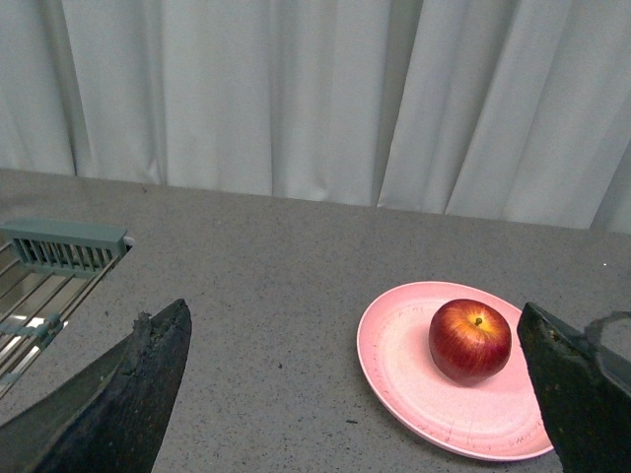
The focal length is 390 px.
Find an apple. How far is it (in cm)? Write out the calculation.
Pixel: (469, 334)
Edge pixels: (470, 300), (470, 384)
Apparent span = 384 - 300 = 84 px
Physical span ≈ 8.5 cm
Depth = focal length · physical span / apparent span = 390 · 8.5 / 84 = 39.5 cm
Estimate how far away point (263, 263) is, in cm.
58.1
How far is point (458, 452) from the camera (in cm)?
33.7
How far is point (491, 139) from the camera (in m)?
0.637
